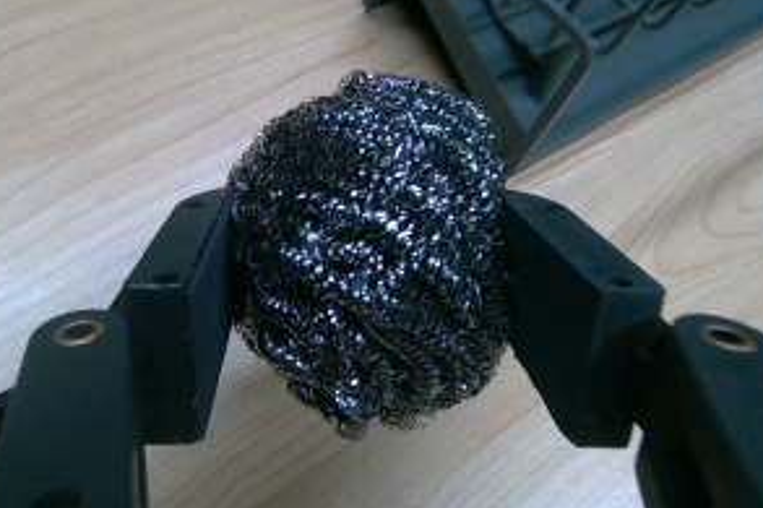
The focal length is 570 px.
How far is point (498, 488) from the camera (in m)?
0.149
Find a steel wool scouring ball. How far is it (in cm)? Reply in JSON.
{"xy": [373, 311], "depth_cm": 8.3}
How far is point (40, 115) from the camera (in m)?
0.187
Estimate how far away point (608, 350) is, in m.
0.072
